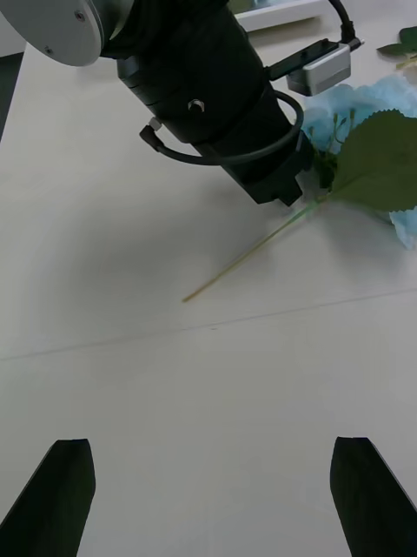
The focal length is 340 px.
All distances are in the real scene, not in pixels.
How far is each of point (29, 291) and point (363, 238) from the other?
35.7cm

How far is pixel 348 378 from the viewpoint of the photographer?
0.279m

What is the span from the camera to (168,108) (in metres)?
0.237

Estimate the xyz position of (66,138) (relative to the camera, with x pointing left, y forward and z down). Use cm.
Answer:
(20.0, 49.3, -20.4)

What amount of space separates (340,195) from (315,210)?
0.030 metres

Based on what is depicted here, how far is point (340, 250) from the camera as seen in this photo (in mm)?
335

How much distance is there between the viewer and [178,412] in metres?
0.290

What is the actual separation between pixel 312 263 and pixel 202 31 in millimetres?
214

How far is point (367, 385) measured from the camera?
27.4 centimetres

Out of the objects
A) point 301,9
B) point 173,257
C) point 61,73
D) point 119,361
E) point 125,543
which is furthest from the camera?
point 61,73

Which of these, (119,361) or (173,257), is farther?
(173,257)

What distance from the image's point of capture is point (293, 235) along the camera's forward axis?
352mm

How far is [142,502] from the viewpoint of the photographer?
0.263m

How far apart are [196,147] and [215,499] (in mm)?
272

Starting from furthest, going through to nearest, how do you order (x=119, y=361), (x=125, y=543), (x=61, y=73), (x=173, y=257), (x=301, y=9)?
(x=61, y=73) → (x=301, y=9) → (x=173, y=257) → (x=119, y=361) → (x=125, y=543)

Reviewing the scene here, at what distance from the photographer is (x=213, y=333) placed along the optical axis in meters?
0.317

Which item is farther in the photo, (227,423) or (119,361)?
(119,361)

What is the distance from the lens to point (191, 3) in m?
0.197

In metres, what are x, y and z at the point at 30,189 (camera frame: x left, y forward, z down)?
(0.232, 0.455, -0.121)

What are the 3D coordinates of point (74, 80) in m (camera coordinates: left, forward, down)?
(0.216, 0.562, -0.331)

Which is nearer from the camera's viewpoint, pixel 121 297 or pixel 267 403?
pixel 267 403

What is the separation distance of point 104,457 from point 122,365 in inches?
3.05

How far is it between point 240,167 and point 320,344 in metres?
0.164
